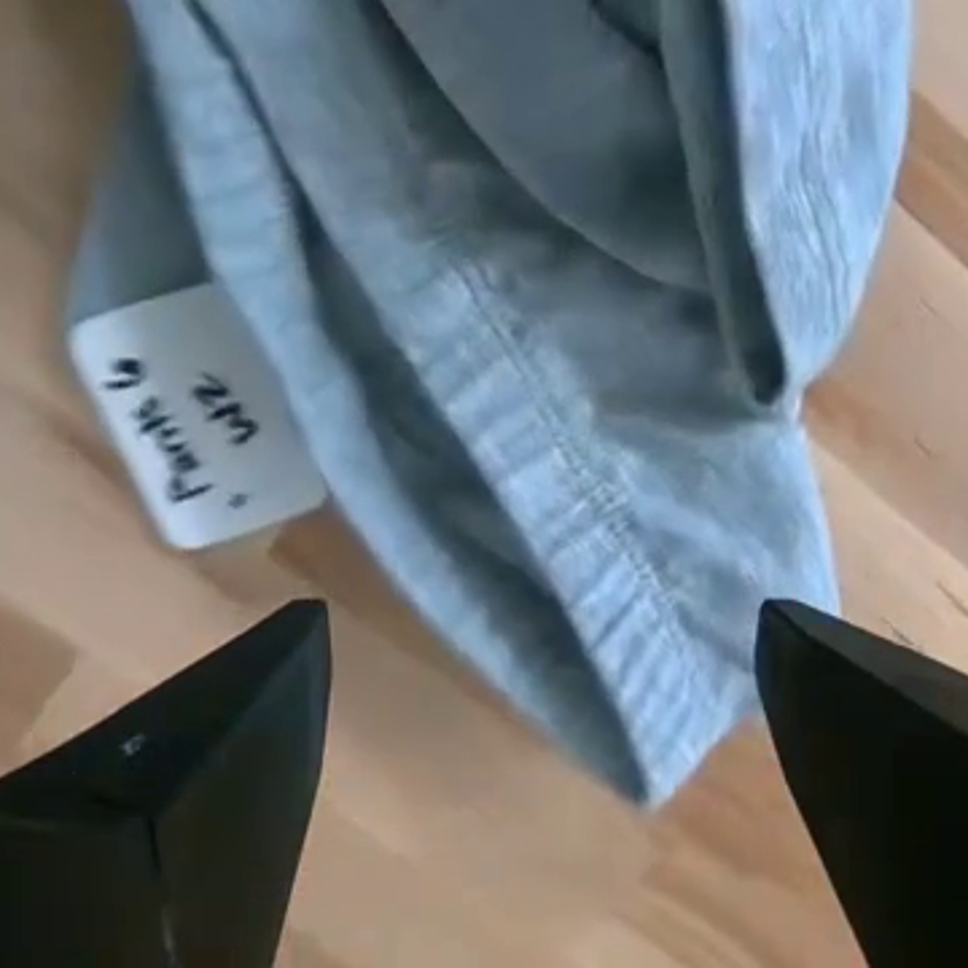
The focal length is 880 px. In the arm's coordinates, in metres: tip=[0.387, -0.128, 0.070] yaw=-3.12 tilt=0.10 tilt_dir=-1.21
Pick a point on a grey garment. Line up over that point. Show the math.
Grey garment: at (536, 200)
Going straight down, the gripper lands at: (545, 499)
Error right in the image ≈ -0.003 m
Error up in the image ≈ 0.055 m
Image right, in the arm's axes = (cos(yaw), sin(yaw)) = (cos(-3.12), sin(-3.12)) = (-1.000, -0.022)
Image up, in the arm's axes = (-sin(yaw), cos(yaw)) = (0.022, -1.000)
Move = error right · image right + error up · image up = -0.003 · (-1.000, -0.022) + 0.055 · (0.022, -1.000) = (0.004, -0.055) m
Target = tip + move = (0.387, -0.128) + (0.004, -0.055) = (0.391, -0.183) m
Length of the move = √(0.004² + (-0.055)²) = 0.055 m
Lined up already (within 0.02 m)? 0.055 ≥ 0.02, so no
